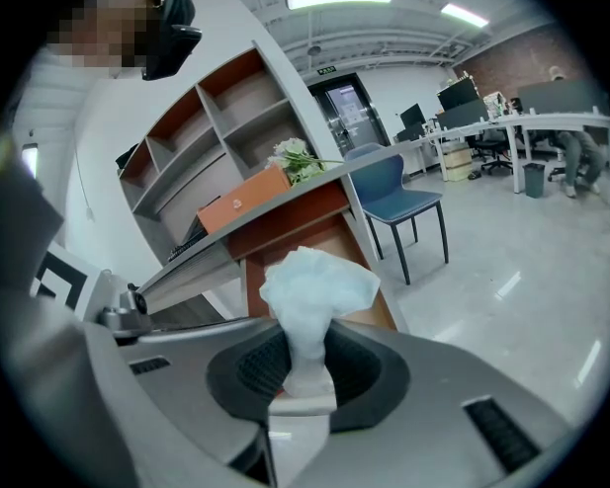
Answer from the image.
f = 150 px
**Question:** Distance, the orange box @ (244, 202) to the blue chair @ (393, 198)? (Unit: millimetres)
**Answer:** About 892 millimetres.

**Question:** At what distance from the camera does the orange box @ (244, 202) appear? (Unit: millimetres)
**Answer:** About 318 millimetres.

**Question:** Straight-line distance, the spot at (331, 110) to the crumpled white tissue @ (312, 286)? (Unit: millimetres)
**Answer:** About 3571 millimetres.

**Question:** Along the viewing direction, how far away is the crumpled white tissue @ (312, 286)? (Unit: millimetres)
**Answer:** About 92 millimetres.

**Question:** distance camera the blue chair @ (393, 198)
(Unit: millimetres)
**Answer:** About 832 millimetres.

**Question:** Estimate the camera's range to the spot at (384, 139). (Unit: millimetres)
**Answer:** About 2491 millimetres.

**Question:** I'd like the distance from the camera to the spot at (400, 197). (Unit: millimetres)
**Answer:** About 800 millimetres.

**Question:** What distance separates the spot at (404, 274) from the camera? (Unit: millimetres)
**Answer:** About 718 millimetres.

